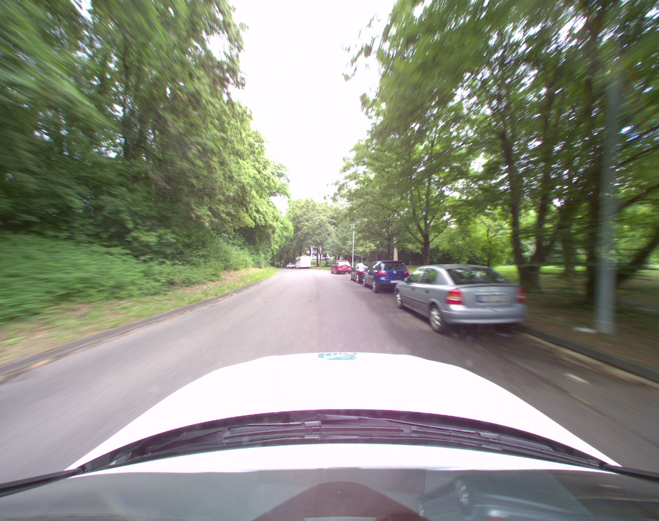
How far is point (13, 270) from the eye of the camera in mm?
5448

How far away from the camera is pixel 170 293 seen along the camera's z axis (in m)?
8.76

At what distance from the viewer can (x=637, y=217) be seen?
556 inches

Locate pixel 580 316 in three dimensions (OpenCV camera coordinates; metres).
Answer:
(5.47, 1.25, 5.47)

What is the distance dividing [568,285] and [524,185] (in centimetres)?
311

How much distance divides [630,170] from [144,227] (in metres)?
16.5

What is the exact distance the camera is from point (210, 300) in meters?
9.25

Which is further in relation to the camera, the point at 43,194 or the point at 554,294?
the point at 43,194

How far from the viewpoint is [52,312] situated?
5.28 meters

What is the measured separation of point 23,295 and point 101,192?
646 cm

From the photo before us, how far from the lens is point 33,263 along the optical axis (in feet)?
20.0

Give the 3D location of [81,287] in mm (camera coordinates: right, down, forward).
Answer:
(-6213, 678, 6058)

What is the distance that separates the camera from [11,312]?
4.49 metres

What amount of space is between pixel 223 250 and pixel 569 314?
61.9 feet

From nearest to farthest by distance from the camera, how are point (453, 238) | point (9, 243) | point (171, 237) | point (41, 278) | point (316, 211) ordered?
point (41, 278) → point (9, 243) → point (171, 237) → point (453, 238) → point (316, 211)

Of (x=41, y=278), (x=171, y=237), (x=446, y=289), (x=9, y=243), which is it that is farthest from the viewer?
(x=171, y=237)

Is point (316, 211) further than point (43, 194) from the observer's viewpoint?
Yes

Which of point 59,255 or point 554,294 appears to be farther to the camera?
point 59,255

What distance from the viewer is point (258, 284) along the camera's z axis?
1616cm

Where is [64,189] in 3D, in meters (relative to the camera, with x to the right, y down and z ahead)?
(-8.37, -2.12, 7.66)

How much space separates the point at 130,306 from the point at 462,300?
8.14 m

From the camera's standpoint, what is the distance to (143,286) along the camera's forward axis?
786 centimetres

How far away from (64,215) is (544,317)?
1570cm
